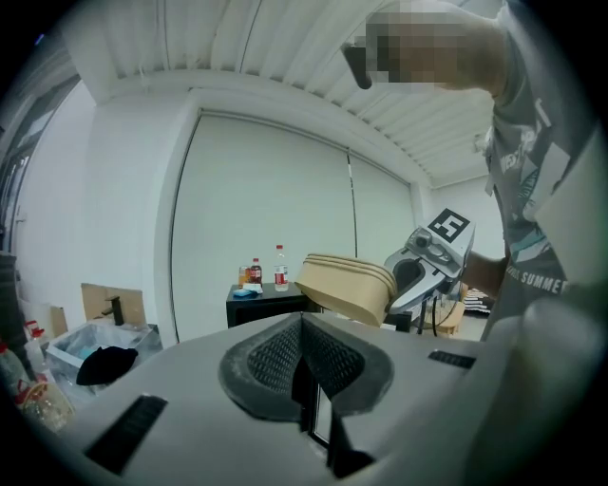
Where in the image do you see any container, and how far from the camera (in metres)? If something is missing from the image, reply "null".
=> (347,282), 0.188 meters
